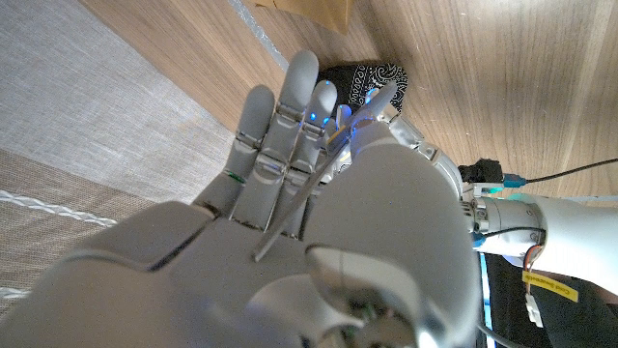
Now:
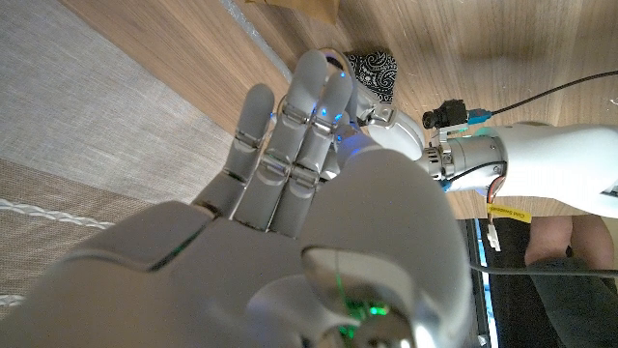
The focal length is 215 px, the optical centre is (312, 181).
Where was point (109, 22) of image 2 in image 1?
[119, 18]
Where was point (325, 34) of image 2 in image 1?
[336, 42]
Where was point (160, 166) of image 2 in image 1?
[163, 164]
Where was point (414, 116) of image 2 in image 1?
[423, 130]
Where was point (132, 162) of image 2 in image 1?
[135, 159]
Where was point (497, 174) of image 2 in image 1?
moved
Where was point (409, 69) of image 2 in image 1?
[420, 82]
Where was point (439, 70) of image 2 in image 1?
[451, 85]
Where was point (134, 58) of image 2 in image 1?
[143, 54]
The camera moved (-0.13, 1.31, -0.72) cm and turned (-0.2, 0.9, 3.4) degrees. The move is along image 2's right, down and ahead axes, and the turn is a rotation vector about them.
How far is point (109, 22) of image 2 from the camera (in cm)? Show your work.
In image 1: (119, 18)
Lens distortion: small, but non-square pixels can throw off triangulation
Depth by eye ≈ 37.1 cm
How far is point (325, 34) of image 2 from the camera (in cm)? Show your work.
In image 1: (336, 42)
Lens distortion: small, but non-square pixels can throw off triangulation
Depth by eye ≈ 31.6 cm
